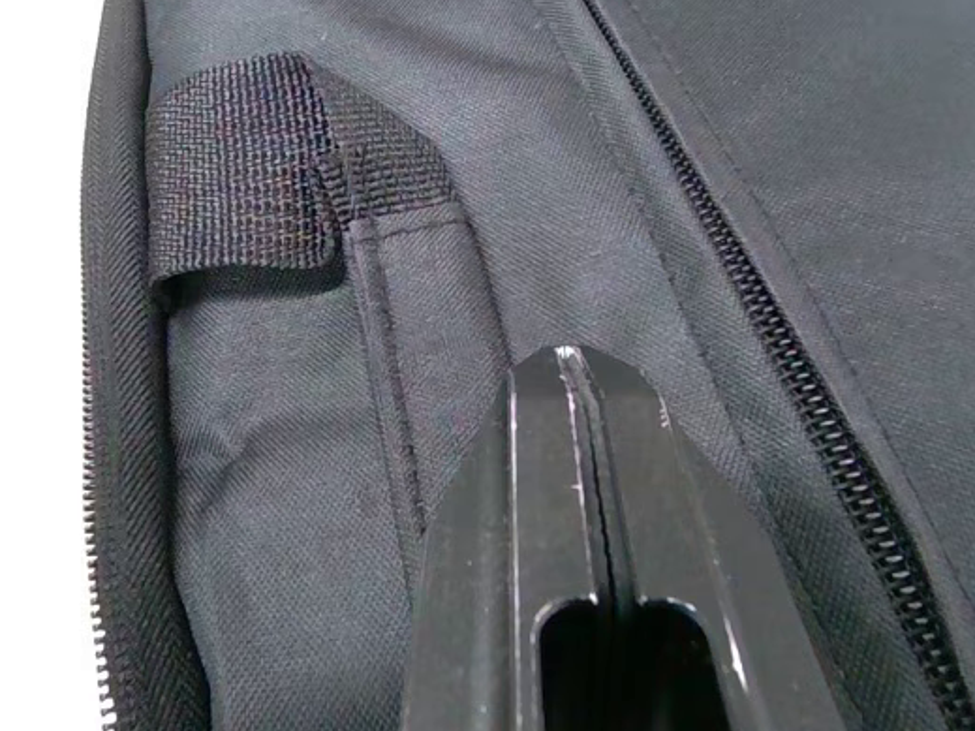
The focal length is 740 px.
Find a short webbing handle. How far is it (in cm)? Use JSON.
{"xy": [247, 171], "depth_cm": 11.7}
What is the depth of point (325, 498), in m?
0.096
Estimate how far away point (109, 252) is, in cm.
11.4
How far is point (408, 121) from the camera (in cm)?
12.7
